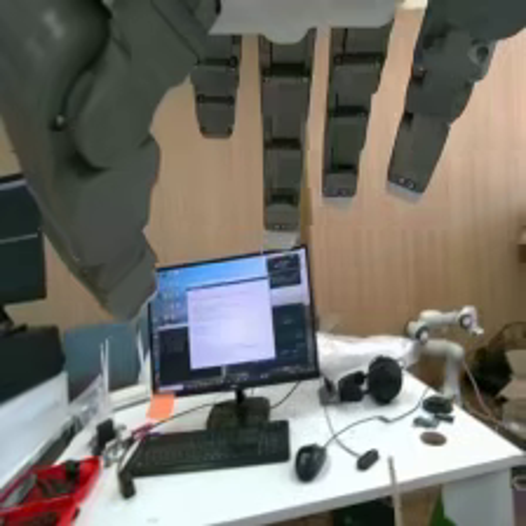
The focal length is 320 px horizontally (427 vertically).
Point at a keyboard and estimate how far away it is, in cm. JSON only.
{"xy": [170, 454], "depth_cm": 88.0}
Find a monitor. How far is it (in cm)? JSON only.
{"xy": [238, 325], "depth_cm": 105.2}
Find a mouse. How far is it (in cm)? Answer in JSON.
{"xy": [311, 459], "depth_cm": 75.0}
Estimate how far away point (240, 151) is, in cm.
272.6
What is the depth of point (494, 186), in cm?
285.5
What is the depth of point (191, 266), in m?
1.082
